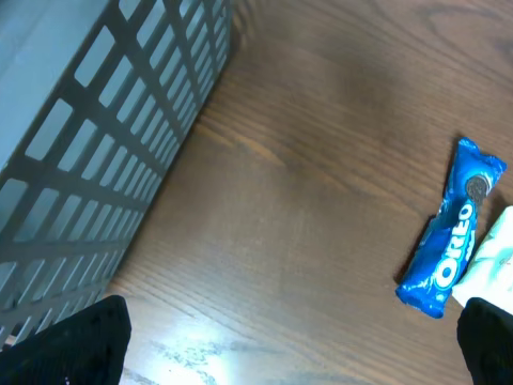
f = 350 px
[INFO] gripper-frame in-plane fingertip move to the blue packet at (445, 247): right by 6 in and down by 5 in
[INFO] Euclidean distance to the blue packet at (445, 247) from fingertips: 11 in
